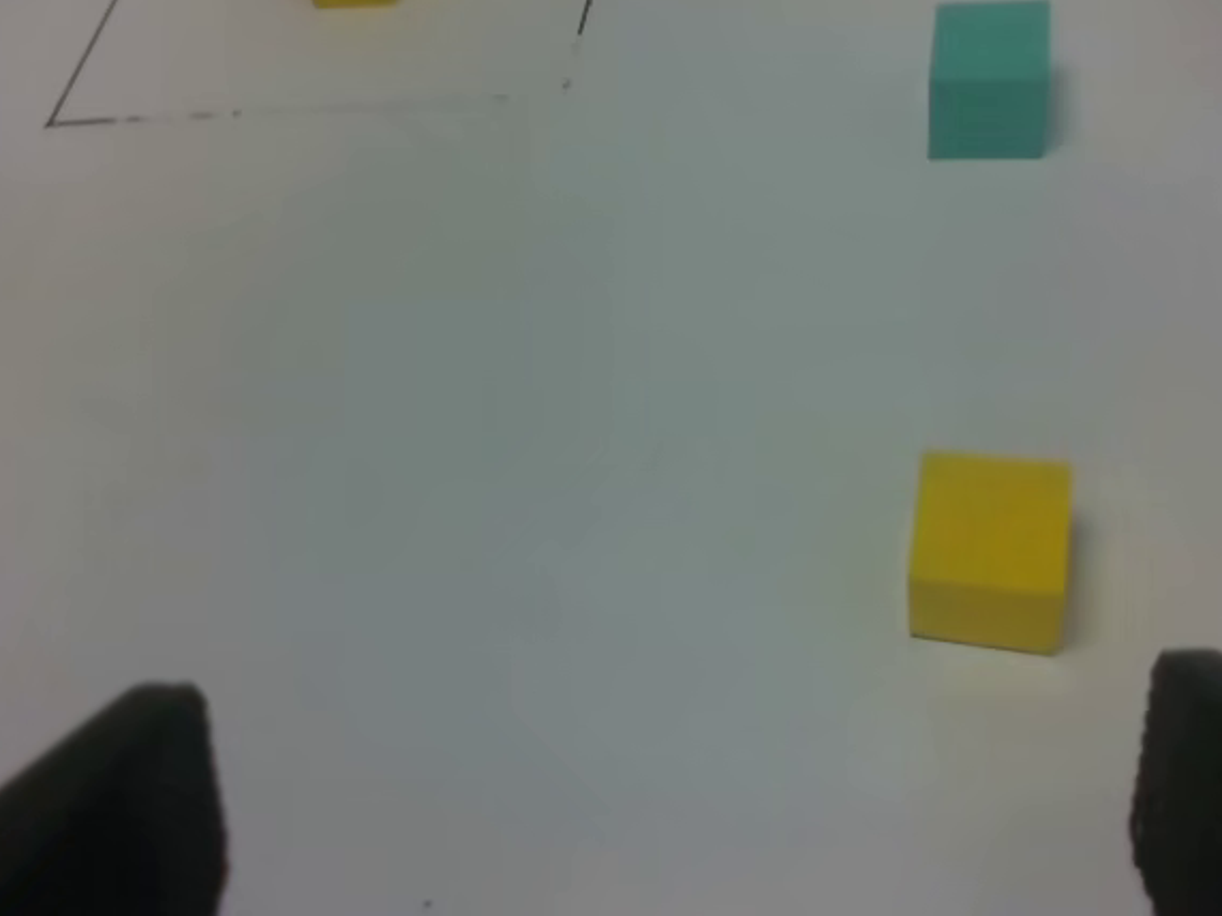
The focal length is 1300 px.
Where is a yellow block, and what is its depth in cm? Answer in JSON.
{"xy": [994, 551], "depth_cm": 35.1}
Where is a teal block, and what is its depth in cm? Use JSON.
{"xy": [987, 80], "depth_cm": 45.0}
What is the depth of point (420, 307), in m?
0.494
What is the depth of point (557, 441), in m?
0.444
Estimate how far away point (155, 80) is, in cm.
61.2
